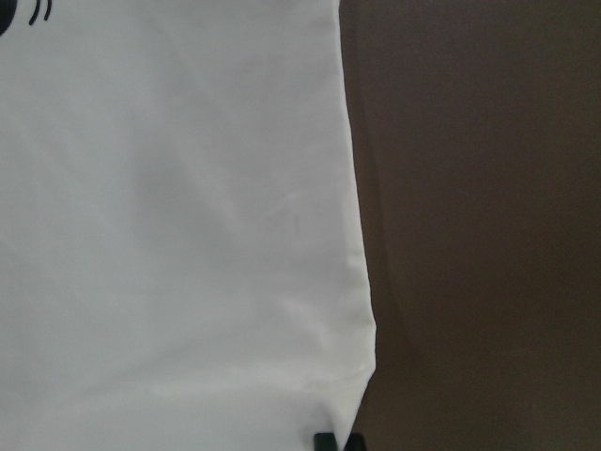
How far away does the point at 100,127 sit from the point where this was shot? 9 in
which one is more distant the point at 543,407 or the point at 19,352 The point at 19,352
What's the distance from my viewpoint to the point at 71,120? 9 in
